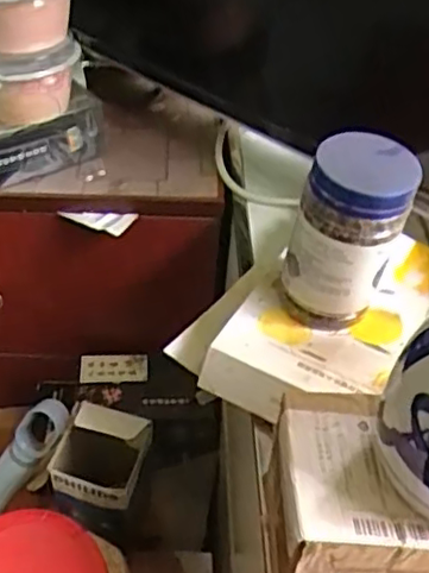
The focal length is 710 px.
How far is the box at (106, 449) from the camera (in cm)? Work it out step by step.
Edges: (115, 409), (82, 501)
Actual size ≈ 8.4 cm
Apparent size = √((115 - 82)² + (501 - 409)²) = 98 px
Depth = focal length · actual size / apparent size = 710 · 8.4 / 98 = 60.9 cm
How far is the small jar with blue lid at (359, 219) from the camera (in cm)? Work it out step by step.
Edges: (379, 134), (309, 326)
Actual size ≈ 13.6 cm
Apparent size = √((379 - 309)² + (326 - 134)²) = 204 px
Depth = focal length · actual size / apparent size = 710 · 13.6 / 204 = 47.3 cm
